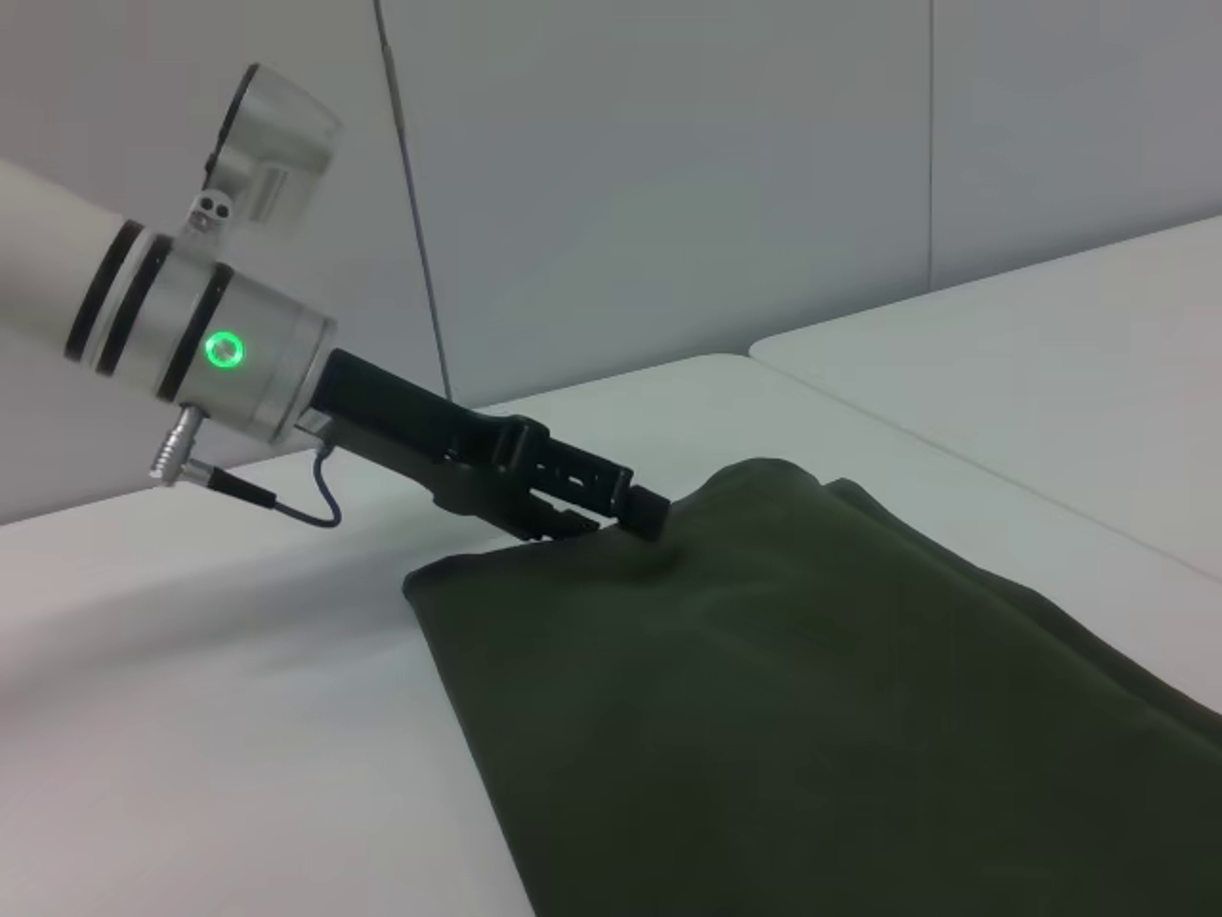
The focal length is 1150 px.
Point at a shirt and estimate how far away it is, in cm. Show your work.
Location: (821, 690)
Edges: (445, 687), (1173, 687)
Span in the image = 1173 − 445 = 728 px
True span ≈ 26.8 cm
Depth = focal length × true span / span in the image = 1150 × 26.8 / 728 = 42.3 cm
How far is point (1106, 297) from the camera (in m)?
0.83
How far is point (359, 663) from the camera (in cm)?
48.9
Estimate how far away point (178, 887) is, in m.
0.38
